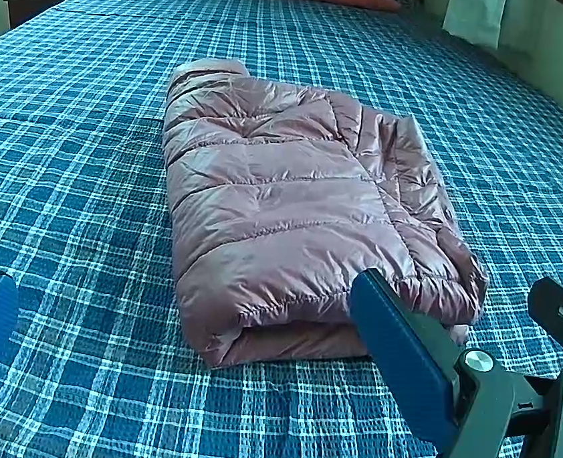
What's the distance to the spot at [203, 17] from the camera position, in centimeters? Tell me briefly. The spot at [203, 17] lies at roughly 95.6 cm from the camera.
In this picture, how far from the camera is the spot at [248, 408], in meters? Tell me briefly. Seen from the camera, the spot at [248, 408] lies at a depth of 0.267 m.
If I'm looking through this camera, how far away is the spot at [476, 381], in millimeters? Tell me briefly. Relative to the camera, the spot at [476, 381] sits at a depth of 75 mm.
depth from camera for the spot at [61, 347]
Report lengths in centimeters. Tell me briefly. The depth of the spot at [61, 347] is 26.6 cm.
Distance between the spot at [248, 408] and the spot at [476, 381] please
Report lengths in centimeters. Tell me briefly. The 3D distance between the spot at [248, 408] and the spot at [476, 381] comes to 22.1 cm.
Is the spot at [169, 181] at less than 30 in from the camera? Yes
